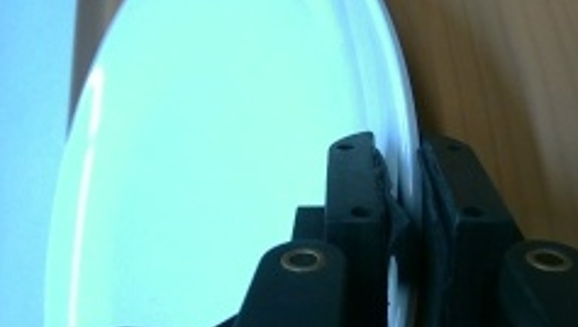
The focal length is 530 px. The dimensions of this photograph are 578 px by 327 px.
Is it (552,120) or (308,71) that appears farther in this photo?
(308,71)

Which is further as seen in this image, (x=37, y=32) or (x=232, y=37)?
(x=37, y=32)

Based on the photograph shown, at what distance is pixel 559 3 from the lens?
0.101m

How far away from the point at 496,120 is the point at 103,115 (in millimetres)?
176

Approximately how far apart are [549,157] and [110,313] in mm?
188

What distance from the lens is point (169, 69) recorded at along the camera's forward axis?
0.699ft

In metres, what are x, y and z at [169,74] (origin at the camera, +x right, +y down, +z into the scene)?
(-0.045, -0.034, 0.213)

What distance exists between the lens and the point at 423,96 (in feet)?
0.377

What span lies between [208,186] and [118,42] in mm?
77

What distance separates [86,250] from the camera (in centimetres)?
24.4

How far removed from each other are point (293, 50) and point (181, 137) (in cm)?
6.4

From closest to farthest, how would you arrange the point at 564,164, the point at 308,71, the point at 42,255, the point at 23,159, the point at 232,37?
1. the point at 564,164
2. the point at 308,71
3. the point at 232,37
4. the point at 42,255
5. the point at 23,159

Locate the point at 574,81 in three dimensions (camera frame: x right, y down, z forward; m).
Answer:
(0.054, -0.016, 0.096)

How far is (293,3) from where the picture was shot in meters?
0.163

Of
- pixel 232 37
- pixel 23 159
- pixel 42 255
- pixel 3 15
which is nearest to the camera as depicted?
pixel 232 37

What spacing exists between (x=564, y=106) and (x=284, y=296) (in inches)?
2.64

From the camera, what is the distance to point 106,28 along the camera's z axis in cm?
27.5

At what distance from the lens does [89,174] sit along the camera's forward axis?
9.55 inches

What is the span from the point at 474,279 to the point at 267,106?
105 mm

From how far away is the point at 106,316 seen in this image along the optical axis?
22.6cm

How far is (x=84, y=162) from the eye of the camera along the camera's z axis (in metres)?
0.242

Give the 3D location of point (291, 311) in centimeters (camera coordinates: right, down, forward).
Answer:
(0.0, 1.8, 6.5)

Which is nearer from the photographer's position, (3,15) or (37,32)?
(37,32)
